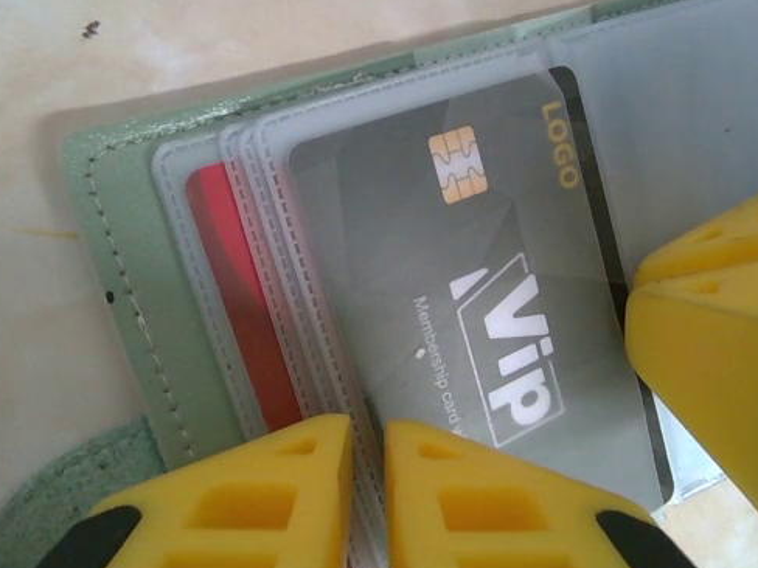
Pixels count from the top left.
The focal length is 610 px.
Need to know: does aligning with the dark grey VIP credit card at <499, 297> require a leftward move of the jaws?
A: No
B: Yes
A
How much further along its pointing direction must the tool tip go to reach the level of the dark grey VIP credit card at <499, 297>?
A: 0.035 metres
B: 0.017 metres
B
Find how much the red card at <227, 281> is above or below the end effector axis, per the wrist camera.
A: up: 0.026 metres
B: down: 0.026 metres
A
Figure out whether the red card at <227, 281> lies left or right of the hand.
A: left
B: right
A
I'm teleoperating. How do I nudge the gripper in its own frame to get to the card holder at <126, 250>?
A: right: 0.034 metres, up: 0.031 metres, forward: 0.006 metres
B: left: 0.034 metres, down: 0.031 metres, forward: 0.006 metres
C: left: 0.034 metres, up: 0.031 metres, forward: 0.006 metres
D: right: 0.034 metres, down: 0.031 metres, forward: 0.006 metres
C
